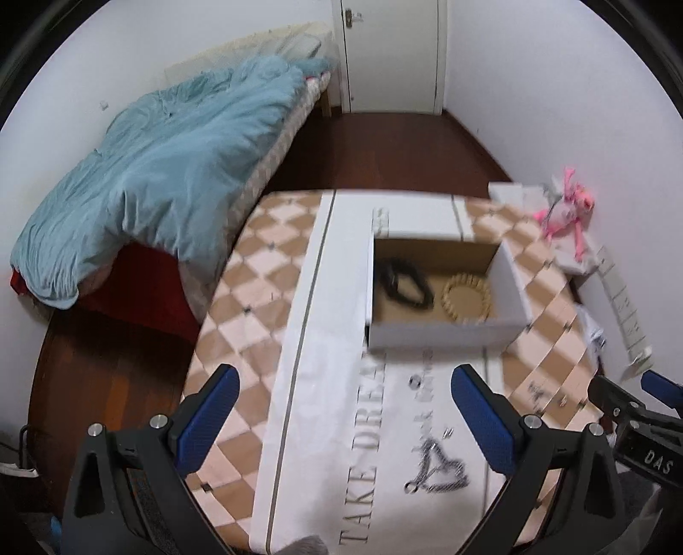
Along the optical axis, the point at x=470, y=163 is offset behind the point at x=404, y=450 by 116.1 centimeters.
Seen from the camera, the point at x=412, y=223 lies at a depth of 42.1 centimeters.
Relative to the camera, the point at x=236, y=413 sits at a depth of 26.2 centimeters.
